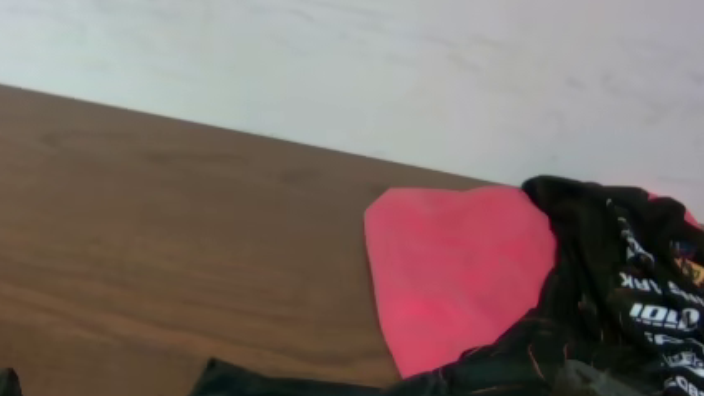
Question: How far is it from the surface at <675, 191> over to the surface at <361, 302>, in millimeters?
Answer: 464 millimeters

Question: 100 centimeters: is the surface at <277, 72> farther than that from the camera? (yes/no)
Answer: no

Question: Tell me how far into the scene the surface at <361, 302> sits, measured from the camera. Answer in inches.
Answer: 15.3 inches

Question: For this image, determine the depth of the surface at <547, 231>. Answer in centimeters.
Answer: 52.4 centimeters

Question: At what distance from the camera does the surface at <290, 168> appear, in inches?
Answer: 21.2 inches

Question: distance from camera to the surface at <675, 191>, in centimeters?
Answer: 66.8 centimeters

